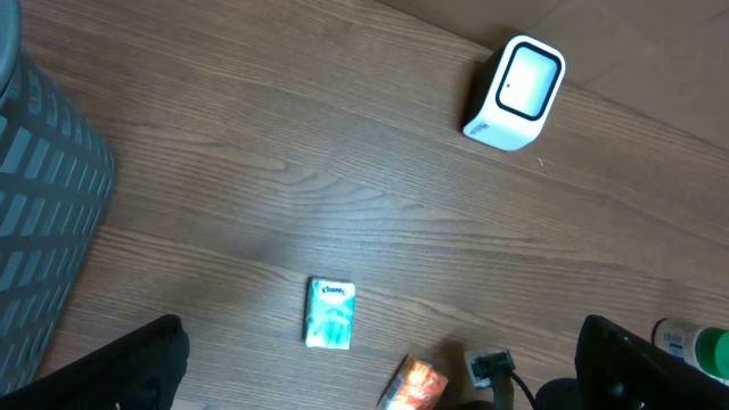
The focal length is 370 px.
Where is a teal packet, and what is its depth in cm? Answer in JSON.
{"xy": [330, 308], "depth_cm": 41.8}
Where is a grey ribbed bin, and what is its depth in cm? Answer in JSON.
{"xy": [57, 160], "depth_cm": 24.7}
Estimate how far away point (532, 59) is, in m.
0.46
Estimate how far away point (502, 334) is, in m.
0.50
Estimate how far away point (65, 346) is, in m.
0.37
